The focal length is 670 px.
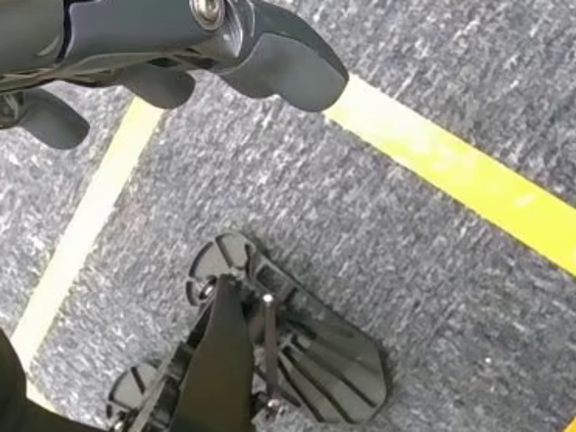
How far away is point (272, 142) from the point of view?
691mm

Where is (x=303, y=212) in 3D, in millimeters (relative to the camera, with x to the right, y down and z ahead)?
(13, -3, 674)

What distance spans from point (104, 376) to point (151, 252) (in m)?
0.165

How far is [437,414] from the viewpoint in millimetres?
614

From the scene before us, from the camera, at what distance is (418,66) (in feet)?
2.088

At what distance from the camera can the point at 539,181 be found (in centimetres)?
59.4

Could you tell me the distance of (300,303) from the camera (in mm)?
660

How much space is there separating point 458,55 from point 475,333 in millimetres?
240

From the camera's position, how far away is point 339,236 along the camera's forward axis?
2.156 ft

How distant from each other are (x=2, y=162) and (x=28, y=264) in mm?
145

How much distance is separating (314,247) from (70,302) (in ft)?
1.074

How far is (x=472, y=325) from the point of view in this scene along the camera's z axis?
23.86 inches

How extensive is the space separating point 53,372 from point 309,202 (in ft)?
1.317

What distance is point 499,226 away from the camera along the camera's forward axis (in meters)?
0.601

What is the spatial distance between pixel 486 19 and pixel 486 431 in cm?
34.9

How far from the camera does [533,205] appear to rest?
59.2cm

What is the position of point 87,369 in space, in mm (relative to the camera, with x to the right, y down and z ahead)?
(-243, 186, 780)

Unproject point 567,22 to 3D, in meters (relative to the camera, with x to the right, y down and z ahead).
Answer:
(0.217, -0.153, 0.591)
